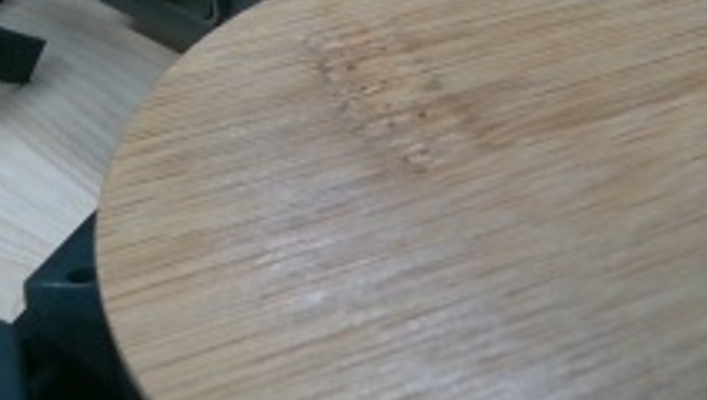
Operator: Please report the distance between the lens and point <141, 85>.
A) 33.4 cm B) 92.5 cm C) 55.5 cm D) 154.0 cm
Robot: A
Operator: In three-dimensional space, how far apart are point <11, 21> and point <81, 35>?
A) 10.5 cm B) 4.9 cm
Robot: B
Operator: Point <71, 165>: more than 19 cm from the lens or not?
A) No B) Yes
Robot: B
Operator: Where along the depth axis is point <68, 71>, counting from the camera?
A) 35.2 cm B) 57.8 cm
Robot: A
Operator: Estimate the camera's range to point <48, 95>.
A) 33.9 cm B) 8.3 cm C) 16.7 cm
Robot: A
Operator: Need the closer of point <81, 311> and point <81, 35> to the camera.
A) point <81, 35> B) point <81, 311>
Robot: B
